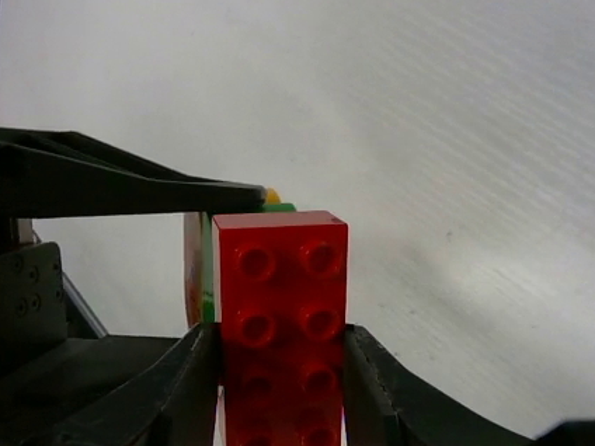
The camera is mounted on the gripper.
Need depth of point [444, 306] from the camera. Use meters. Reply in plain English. Looking through the camera, point [444, 306] is about 0.26 m away.
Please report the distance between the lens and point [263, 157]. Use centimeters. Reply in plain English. Measured from the camera, point [263, 157] is 33 cm away.
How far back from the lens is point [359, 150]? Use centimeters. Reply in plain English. The distance between the lens and point [359, 150] is 28 cm.
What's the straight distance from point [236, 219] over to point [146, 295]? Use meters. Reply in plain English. Taking depth into account, point [236, 219] and point [146, 295] are 0.32 m apart.
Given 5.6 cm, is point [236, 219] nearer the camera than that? No
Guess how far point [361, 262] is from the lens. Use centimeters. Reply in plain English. The distance between the lens and point [361, 262] is 29 cm.
